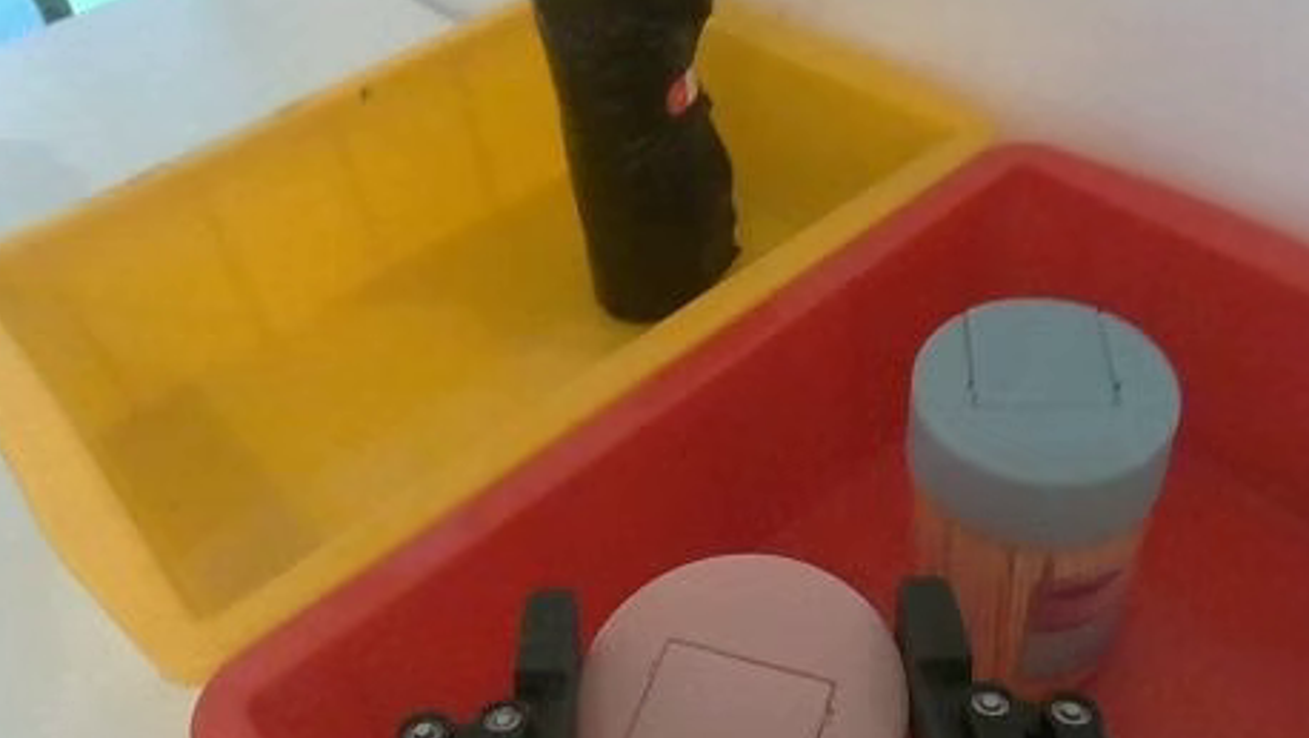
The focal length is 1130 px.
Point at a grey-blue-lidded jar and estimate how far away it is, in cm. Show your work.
Pixel: (1044, 407)
Opposite edges: (906, 459), (1147, 520)
Size in pixels = sqrt((1147 - 906)^2 + (520 - 459)^2) = 249 px
True size: about 4.5 cm
Depth = focal length * true size / size in pixels = 1130 * 4.5 / 249 = 20.4 cm
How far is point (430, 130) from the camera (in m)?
0.376
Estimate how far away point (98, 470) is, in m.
0.245
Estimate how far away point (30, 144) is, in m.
0.491
